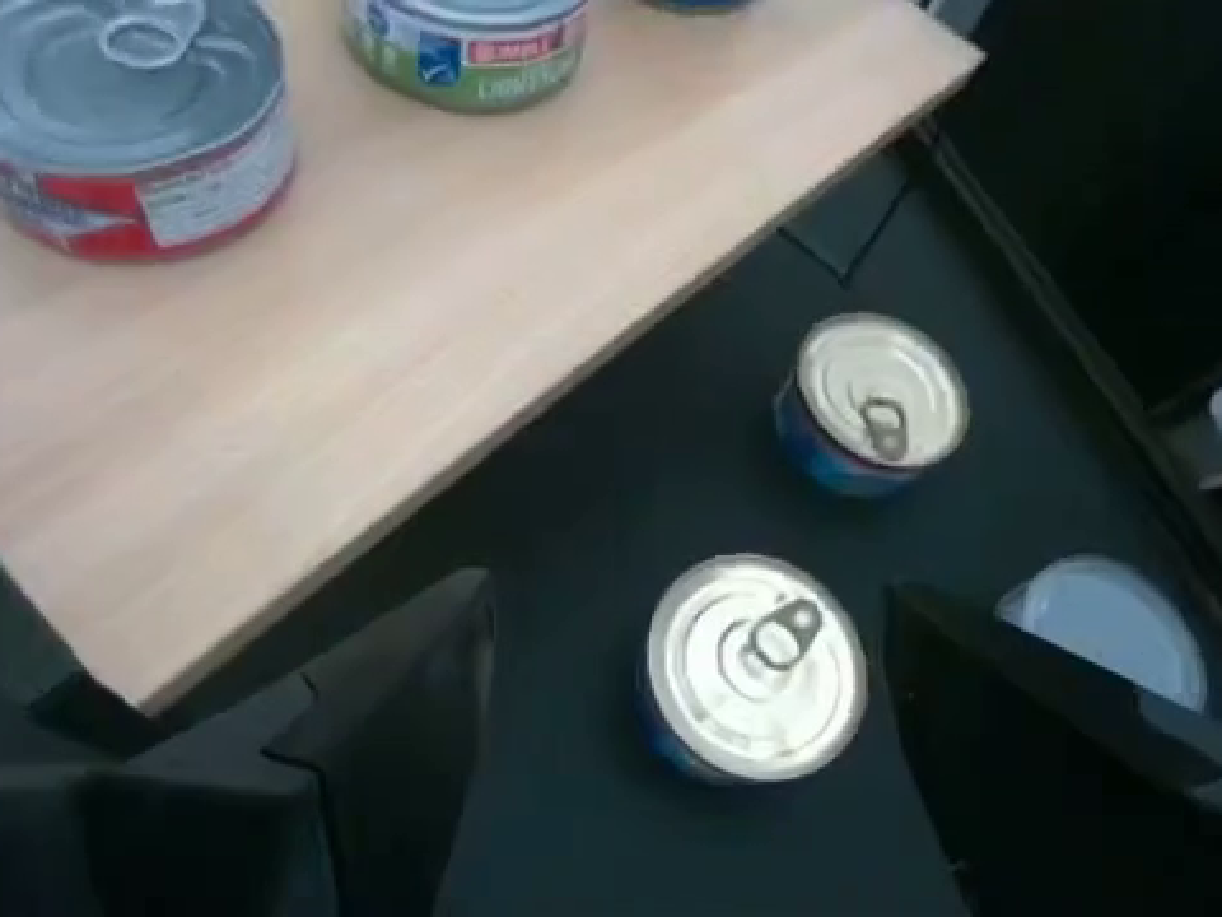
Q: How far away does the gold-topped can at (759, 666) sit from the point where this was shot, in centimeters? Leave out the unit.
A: 31.2
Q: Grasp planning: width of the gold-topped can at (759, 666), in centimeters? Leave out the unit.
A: 8.5
